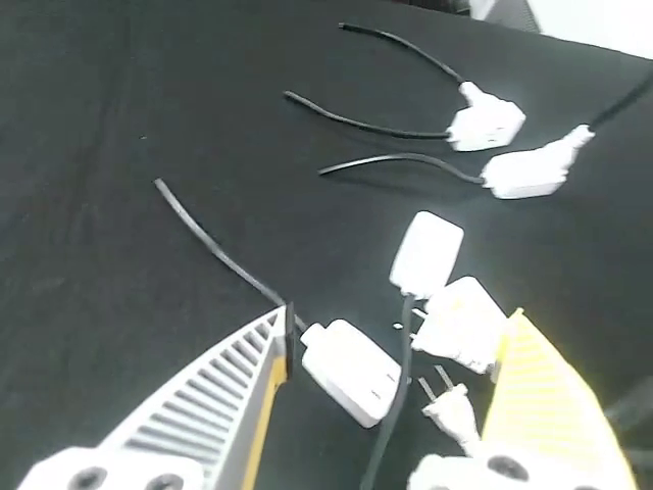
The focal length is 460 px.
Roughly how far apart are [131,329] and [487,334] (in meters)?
0.189

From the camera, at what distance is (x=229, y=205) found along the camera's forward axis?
0.280m

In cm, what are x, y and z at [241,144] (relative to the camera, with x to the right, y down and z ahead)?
(-4.9, -6.3, 30.4)

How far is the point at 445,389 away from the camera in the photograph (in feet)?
0.831

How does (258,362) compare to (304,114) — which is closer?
(258,362)

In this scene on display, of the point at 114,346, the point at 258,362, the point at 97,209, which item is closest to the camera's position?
the point at 258,362

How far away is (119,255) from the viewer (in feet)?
0.828

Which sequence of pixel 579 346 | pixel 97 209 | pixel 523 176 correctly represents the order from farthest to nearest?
pixel 523 176, pixel 579 346, pixel 97 209

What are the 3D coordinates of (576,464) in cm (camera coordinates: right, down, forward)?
(4.2, 3.6, 7.5)

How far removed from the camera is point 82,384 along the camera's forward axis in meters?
0.219

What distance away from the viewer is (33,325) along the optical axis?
8.95 inches

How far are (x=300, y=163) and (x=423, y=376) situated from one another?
0.152 metres

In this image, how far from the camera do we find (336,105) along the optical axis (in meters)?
0.339

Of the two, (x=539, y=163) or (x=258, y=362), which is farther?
(x=539, y=163)

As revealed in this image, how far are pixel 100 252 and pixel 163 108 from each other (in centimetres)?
10.9

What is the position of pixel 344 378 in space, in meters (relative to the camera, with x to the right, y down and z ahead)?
(0.014, 0.068, 0.229)

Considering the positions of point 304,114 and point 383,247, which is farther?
point 304,114

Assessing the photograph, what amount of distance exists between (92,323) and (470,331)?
198 mm

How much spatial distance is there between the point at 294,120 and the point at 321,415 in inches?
7.65

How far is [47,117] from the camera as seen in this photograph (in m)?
0.284

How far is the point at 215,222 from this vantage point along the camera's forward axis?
10.77 inches

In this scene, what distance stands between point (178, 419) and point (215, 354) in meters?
0.019

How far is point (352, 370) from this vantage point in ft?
0.757
